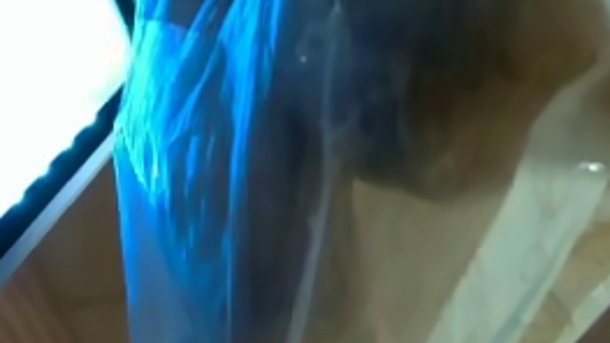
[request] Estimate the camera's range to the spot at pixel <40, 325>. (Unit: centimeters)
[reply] 26.7
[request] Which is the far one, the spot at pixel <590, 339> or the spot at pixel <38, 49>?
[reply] spot at pixel <590, 339>
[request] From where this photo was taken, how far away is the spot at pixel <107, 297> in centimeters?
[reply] 29.1
